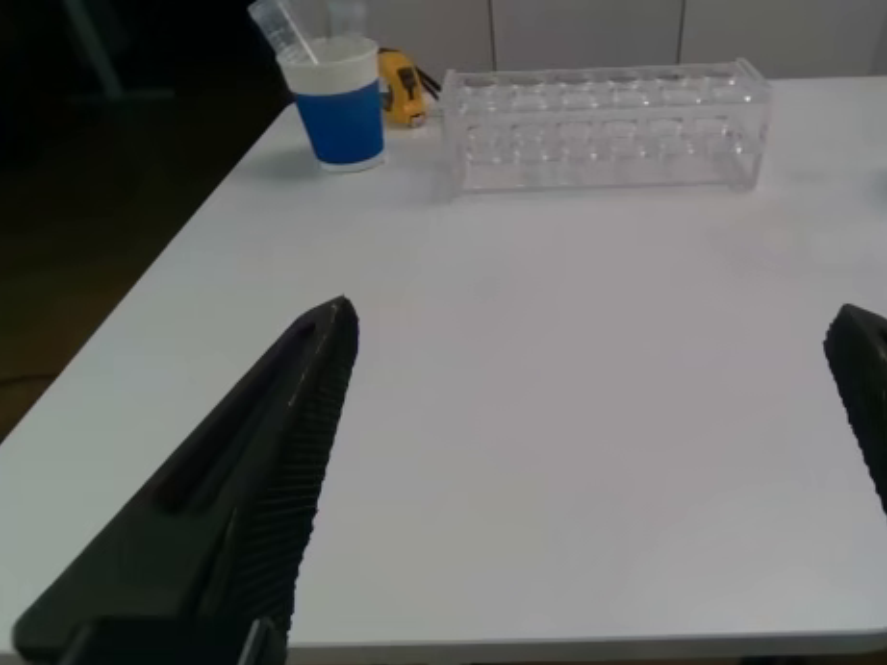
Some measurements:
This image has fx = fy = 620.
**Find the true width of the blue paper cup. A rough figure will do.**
Just about 62 mm.

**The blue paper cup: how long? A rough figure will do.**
Roughly 101 mm.

